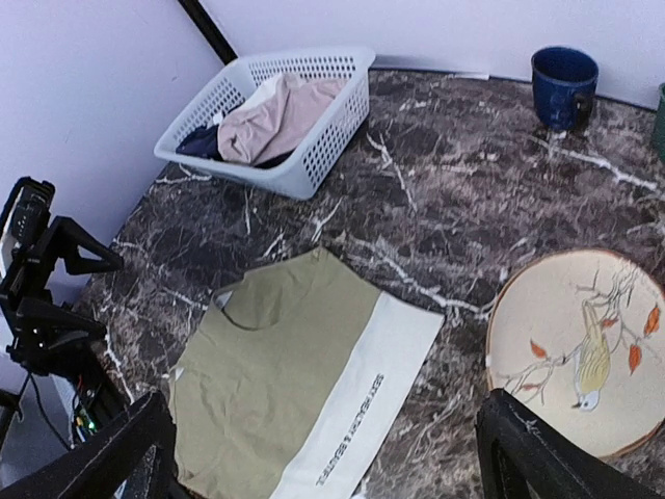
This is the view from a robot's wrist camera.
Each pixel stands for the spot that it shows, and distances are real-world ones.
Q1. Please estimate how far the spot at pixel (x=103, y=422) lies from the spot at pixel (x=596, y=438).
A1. around 63.5 cm

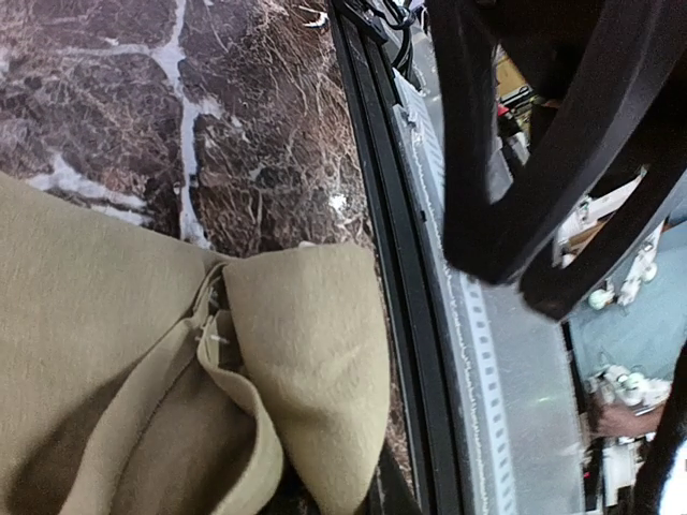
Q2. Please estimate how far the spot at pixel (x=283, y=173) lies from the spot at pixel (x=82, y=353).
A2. around 10.1 cm

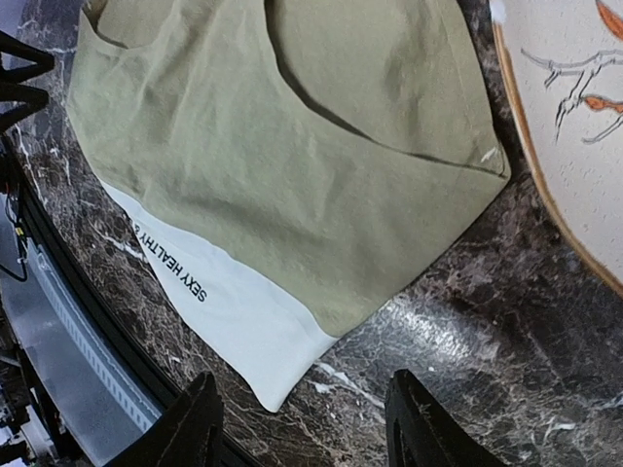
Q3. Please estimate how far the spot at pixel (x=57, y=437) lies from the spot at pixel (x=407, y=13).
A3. around 107.7 cm

